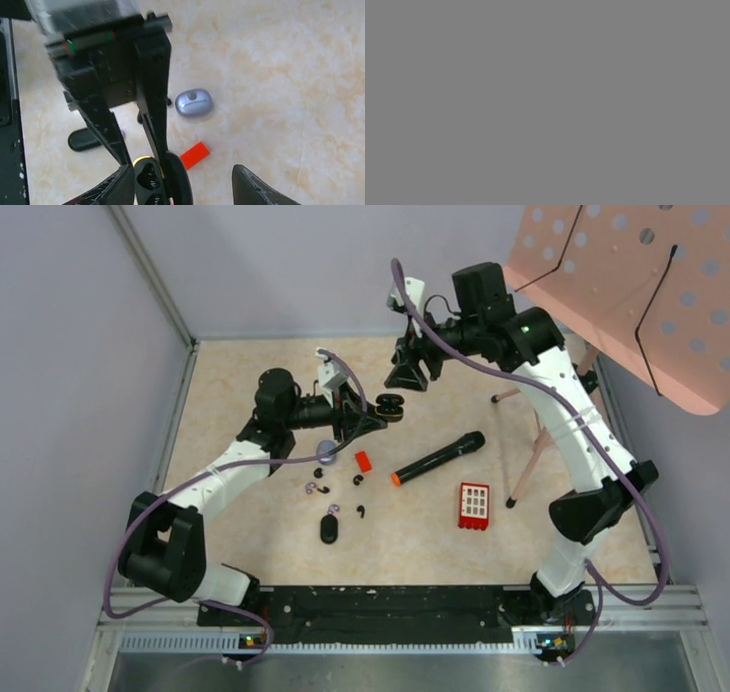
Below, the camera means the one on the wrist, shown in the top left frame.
Lateral shift needed to align the end effector with the grey-blue oval case at (194, 102)? Give it in centimeters.
=> Right by 0.9 cm
how far do I still have to push forward to be even with the grey-blue oval case at (194, 102)
A: 50.3 cm
B: 27.6 cm
C: 15.1 cm
=> B
